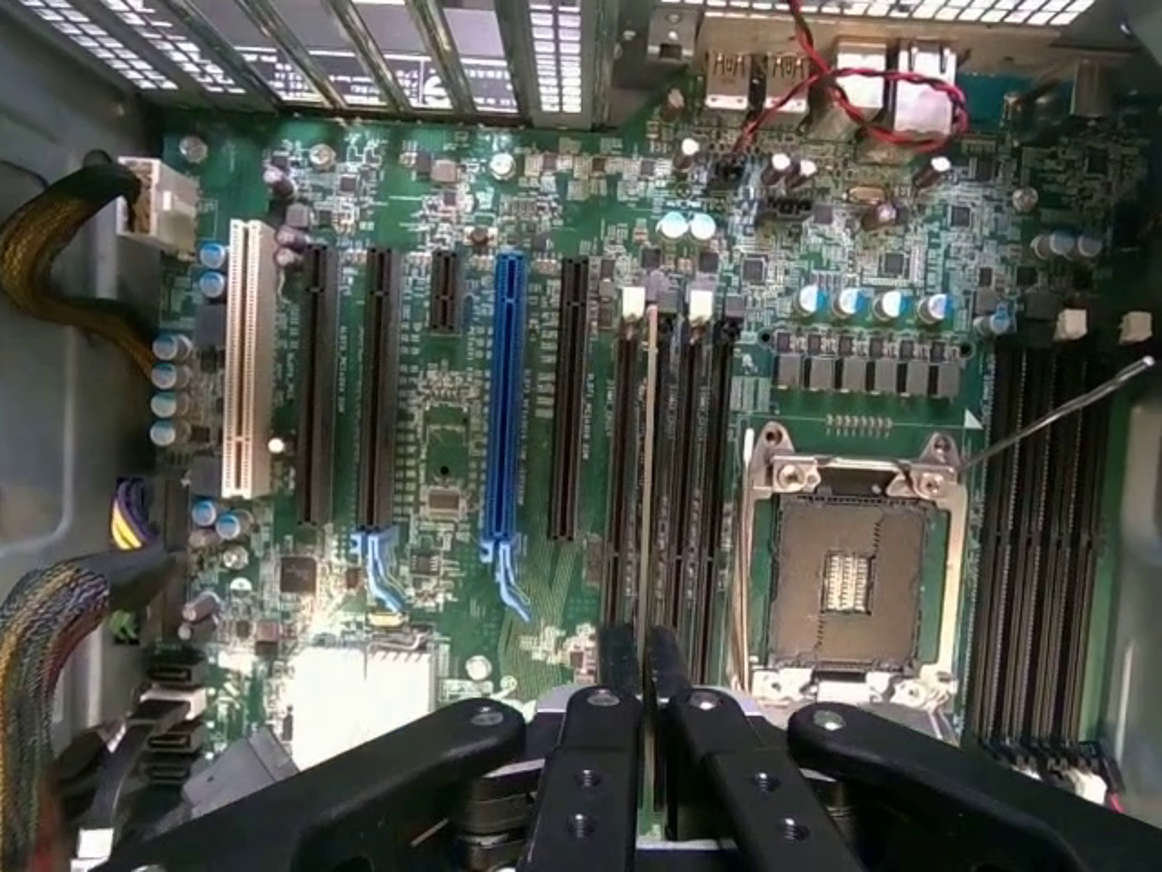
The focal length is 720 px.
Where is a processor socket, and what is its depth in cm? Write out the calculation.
Position in the image: (848, 573)
Edge pixels: (736, 558), (961, 571)
Span in the image = sqrt((961 - 736)**2 + (571 - 558)**2) = 225 px
Actual span ~ 7.7 cm
Distance from the camera = focal length * actual span / span in the image = 720 * 7.7 / 225 = 24.6 cm
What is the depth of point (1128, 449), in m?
0.23
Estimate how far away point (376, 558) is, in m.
0.22
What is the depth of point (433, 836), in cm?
9.4
